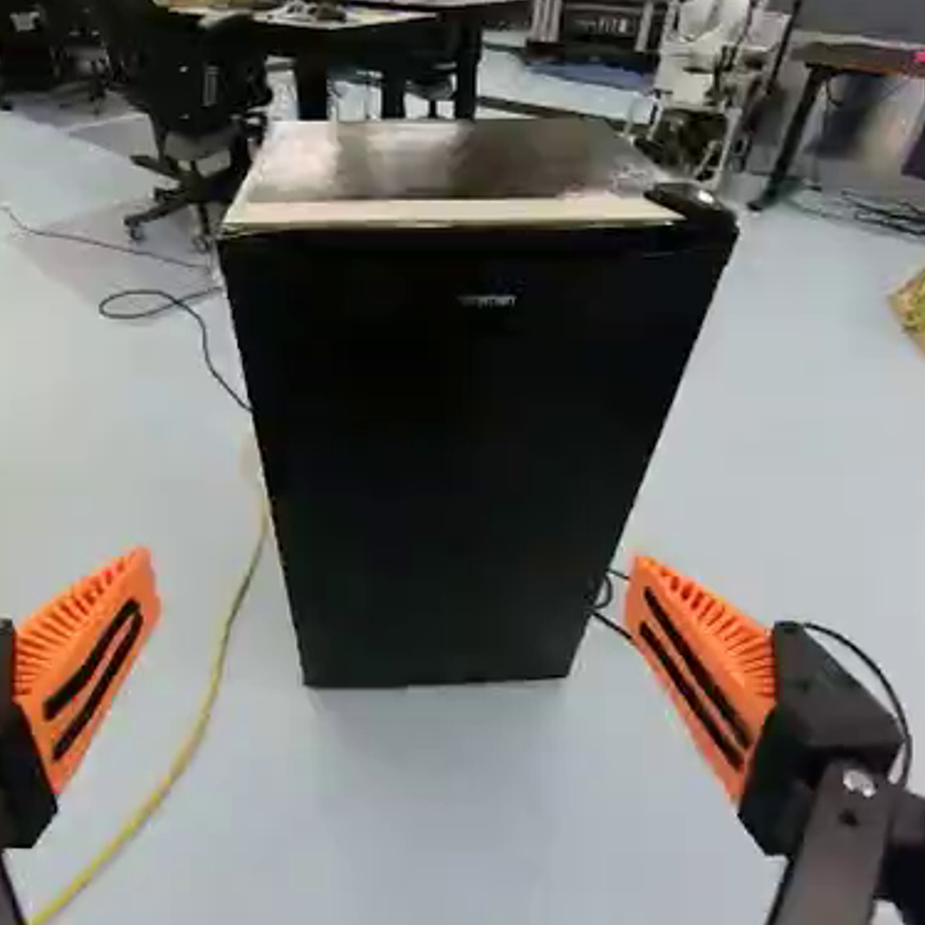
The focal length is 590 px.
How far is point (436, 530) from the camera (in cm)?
75.8
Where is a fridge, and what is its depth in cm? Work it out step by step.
Position in the image: (456, 443)
Endpoints: (250, 408), (679, 389)
Size in the image = √((679 − 250)² + (408 − 389)²) = 429 px
Actual size ≈ 45.6 cm
Depth = focal length × actual size ÷ size in the image = 590 × 45.6 ÷ 429 = 62.7 cm
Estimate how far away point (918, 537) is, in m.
1.294
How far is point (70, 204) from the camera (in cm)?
289.5
